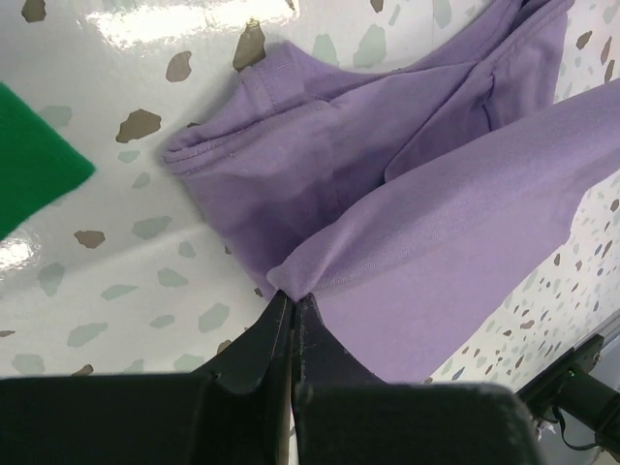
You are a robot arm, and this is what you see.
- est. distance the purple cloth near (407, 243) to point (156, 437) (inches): 5
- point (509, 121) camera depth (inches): 10
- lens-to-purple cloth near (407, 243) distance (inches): 6
